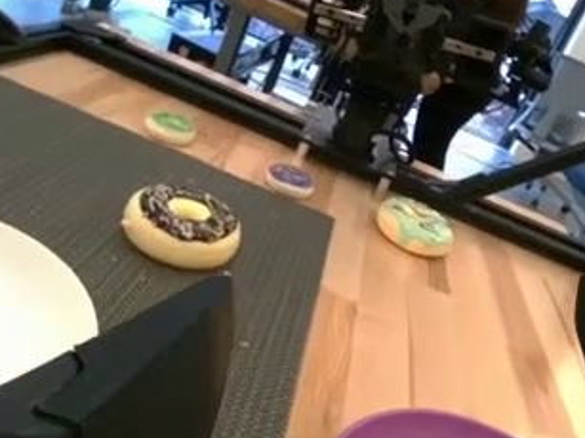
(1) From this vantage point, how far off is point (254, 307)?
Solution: 42.4 centimeters
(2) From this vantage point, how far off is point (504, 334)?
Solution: 52.7 centimeters
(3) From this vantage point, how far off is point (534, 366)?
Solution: 49.6 centimeters
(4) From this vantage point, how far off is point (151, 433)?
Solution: 7.7 centimeters
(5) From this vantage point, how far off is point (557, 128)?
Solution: 358.6 centimeters
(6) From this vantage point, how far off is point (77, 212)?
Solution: 44.8 centimeters
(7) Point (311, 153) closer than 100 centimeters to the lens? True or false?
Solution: true
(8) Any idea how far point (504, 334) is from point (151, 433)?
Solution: 49.9 centimeters
